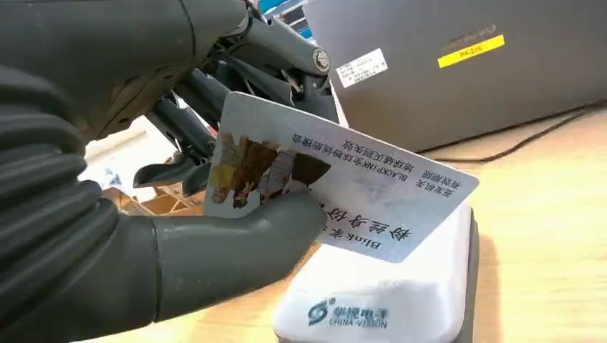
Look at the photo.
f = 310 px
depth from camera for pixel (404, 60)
About 0.401 meters.
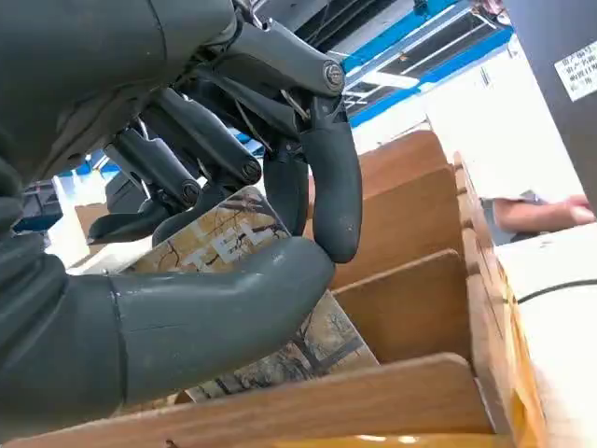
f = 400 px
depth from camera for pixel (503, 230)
About 0.892 meters.
